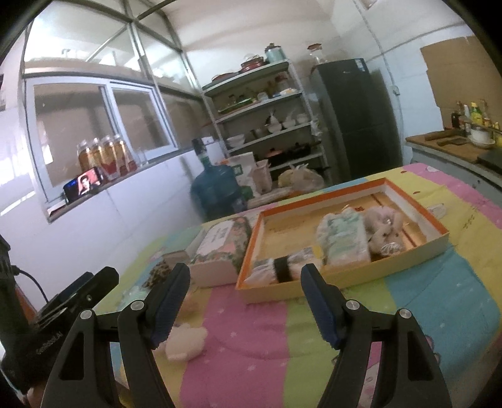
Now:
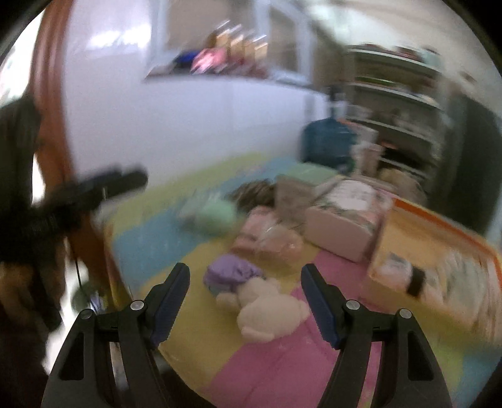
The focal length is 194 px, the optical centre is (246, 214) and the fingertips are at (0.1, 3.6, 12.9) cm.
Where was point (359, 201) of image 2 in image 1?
[219, 239]
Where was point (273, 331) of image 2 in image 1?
[185, 351]
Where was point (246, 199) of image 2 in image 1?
[155, 281]
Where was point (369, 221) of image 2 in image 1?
[225, 251]
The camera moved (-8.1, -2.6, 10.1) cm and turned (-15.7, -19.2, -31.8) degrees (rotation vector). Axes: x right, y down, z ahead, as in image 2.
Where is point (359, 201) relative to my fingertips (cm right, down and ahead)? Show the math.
Same point in image 1: (219, 239)
Lens distortion: too large to triangulate
Estimated depth ≈ 22.4 cm
Right of the camera ≈ 14.8 cm
Down from the camera ≈ -1.8 cm
Offset = (right, down, depth) − fingertips = (14.8, -1.8, 22.4) − (0.1, 3.6, 12.9) = (14.7, -5.4, 9.5) cm
If I closed now, would that point be between the fingertips? no
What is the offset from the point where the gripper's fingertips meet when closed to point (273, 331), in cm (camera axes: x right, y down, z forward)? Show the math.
Same point in image 1: (185, 351)
Lens distortion: too large to triangulate
Estimated depth ≈ 12.3 cm
Right of the camera ≈ 1.9 cm
Down from the camera ≈ 8.6 cm
Offset = (right, down, depth) − fingertips = (1.9, 8.6, 12.3) − (0.1, 3.6, 12.9) = (1.8, 5.0, -0.6) cm
If I closed now, would that point be between the fingertips? no
